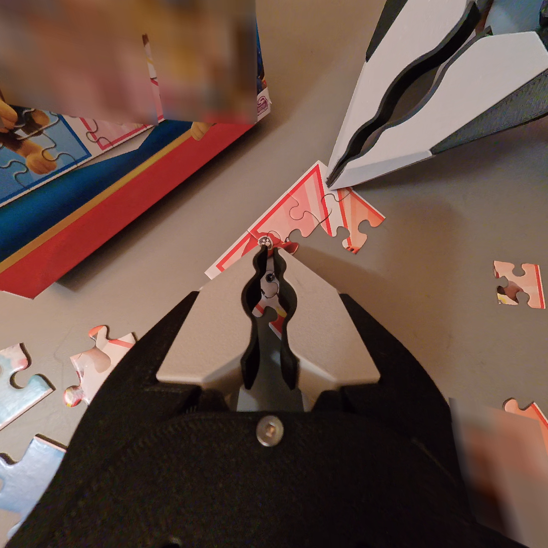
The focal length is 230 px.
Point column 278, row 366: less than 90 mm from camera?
no
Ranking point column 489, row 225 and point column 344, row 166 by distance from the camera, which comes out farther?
point column 489, row 225
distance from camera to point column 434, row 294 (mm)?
164 mm
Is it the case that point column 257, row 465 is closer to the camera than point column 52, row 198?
yes
